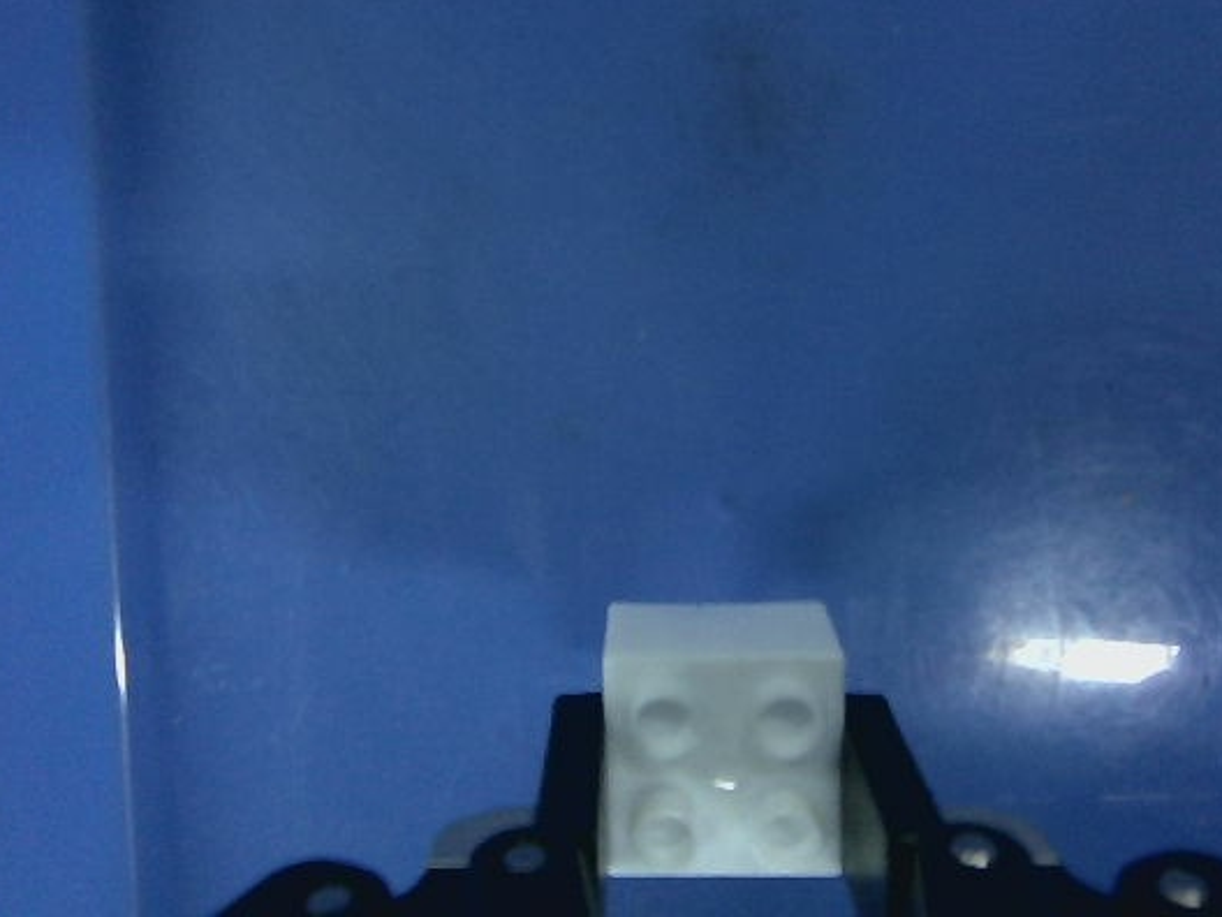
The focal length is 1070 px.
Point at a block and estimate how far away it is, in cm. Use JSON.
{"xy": [725, 695], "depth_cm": 14.2}
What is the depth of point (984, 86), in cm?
16.8
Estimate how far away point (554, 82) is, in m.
0.171
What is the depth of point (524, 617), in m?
0.182
